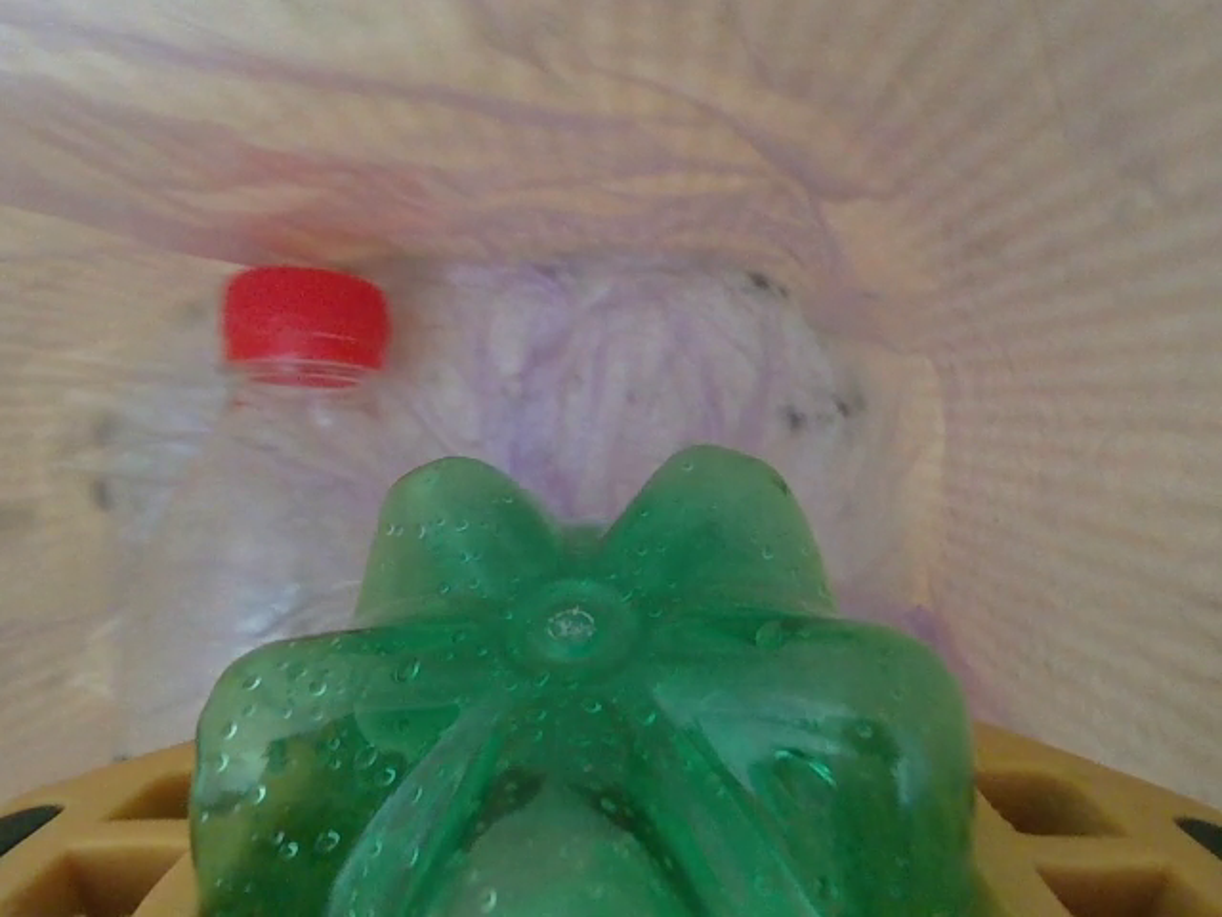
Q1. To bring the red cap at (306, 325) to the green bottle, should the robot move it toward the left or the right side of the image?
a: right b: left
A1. a: right

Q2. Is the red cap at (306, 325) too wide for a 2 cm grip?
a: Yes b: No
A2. a: Yes

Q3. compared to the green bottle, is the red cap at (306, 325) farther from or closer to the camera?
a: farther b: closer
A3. a: farther

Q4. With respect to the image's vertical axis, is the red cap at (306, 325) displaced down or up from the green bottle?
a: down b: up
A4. b: up

